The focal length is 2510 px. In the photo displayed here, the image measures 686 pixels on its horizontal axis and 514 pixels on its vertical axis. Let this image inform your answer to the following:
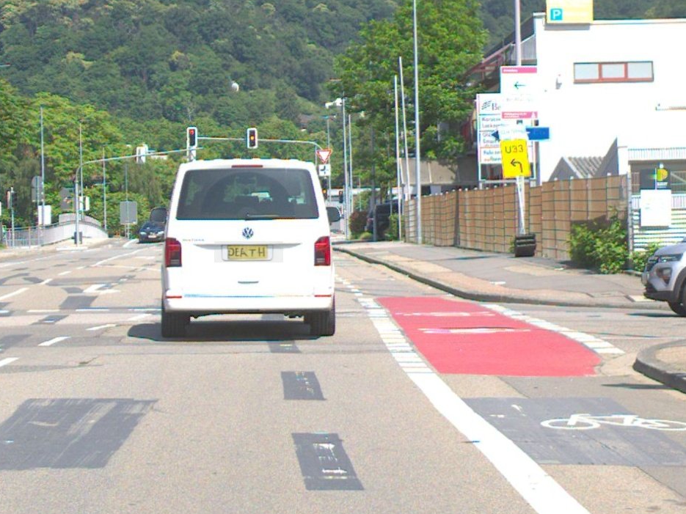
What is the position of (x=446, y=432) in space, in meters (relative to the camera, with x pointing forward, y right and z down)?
(16.85, 0.69, 1.17)

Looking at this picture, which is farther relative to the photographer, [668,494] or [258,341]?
[258,341]

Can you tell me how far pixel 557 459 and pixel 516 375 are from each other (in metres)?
7.42

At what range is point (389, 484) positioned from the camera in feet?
45.0

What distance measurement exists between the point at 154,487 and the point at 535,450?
298 centimetres

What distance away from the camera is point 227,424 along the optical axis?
1743cm

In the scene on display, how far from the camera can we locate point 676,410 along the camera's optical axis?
1901 centimetres

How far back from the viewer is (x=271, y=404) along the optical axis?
1930 cm

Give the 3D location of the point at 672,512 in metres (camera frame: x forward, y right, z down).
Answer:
(12.51, 1.63, 1.25)

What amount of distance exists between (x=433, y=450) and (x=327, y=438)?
3.42 ft

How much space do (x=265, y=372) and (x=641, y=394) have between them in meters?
3.95

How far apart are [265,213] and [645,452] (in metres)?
11.0

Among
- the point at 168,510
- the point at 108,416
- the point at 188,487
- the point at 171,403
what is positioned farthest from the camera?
the point at 171,403

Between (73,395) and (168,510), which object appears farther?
(73,395)

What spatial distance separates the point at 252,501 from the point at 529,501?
4.65 ft

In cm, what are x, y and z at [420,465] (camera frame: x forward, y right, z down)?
(1470, 45, 121)

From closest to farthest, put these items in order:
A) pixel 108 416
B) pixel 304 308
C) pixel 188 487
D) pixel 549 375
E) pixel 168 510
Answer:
pixel 168 510 < pixel 188 487 < pixel 108 416 < pixel 549 375 < pixel 304 308

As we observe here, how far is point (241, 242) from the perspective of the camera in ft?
86.0

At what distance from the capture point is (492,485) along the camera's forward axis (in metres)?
13.7

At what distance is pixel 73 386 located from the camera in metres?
21.4

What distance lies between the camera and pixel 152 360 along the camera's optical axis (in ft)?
81.0

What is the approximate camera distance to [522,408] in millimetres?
19173

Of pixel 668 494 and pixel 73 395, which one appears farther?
pixel 73 395
